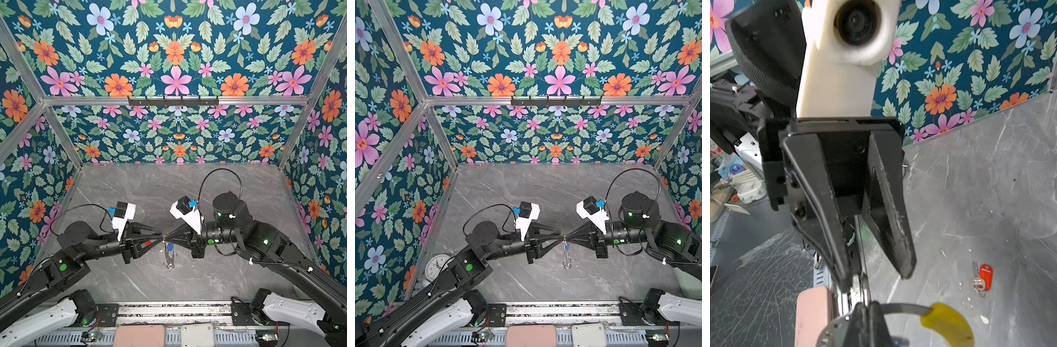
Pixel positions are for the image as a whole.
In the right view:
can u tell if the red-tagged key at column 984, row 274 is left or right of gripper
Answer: right
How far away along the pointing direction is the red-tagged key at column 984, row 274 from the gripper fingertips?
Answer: 23.3 cm
